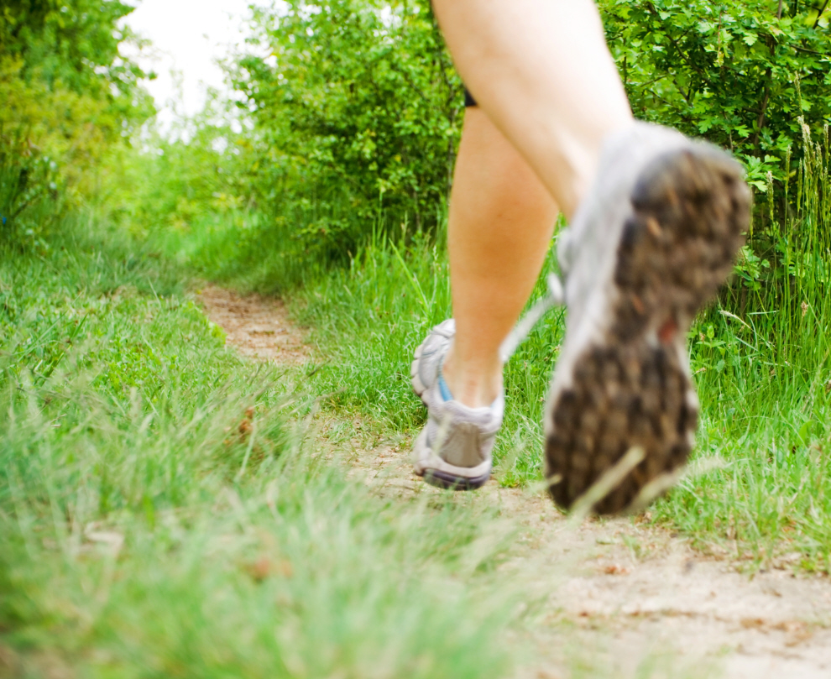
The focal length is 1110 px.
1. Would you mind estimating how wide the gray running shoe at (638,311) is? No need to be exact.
The physical width of the gray running shoe at (638,311) comes out to 8 centimetres.
